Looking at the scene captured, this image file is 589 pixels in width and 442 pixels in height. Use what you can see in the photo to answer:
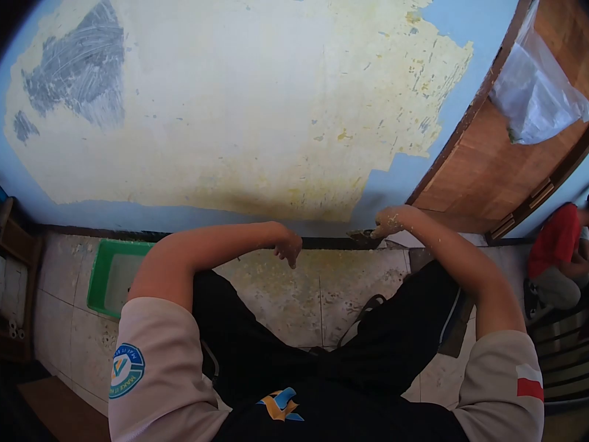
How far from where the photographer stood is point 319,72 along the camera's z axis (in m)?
0.314

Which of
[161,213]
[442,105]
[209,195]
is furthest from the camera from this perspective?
[161,213]

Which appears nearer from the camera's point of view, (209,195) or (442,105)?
(442,105)

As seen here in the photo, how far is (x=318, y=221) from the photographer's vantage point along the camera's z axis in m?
0.745

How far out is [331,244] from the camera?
1359 millimetres

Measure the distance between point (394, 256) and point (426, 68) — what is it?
2.699ft

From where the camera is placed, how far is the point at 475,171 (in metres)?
0.634

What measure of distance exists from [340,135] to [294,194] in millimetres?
224

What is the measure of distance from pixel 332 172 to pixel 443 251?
312 millimetres

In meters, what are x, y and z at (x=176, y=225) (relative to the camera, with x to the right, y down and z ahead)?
(-0.423, 0.015, 0.736)

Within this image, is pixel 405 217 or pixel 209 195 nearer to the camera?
pixel 405 217

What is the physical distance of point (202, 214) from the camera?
2.263 feet

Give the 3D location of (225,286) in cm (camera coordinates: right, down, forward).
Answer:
(-12.3, 11.6, 37.9)

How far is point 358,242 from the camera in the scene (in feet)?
2.250

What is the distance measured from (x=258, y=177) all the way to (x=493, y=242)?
4.504 ft

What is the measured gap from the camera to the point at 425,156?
47.3cm

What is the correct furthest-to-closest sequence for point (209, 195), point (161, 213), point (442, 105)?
1. point (161, 213)
2. point (209, 195)
3. point (442, 105)

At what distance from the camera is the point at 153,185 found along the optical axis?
0.560m

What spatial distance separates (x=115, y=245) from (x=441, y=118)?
1.147 m

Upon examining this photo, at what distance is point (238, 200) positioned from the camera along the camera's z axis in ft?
2.086

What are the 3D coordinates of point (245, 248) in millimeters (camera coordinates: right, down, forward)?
(-90, 50, 411)

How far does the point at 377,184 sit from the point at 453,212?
0.647m
